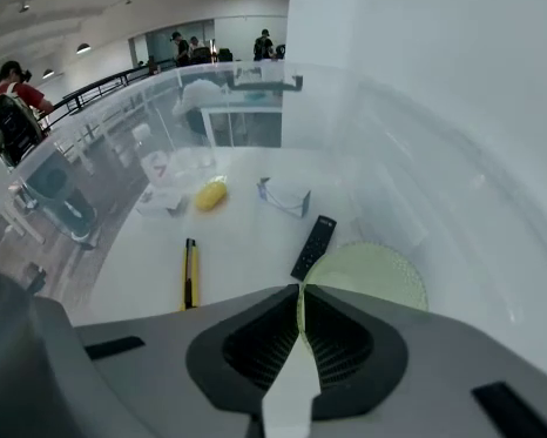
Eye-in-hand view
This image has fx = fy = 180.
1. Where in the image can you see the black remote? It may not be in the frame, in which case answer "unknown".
[315, 247]
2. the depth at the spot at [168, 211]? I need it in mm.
406 millimeters
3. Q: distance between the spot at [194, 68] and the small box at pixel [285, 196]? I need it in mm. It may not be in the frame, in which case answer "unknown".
347 millimeters
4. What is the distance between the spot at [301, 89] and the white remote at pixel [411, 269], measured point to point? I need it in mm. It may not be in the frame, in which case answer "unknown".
unknown
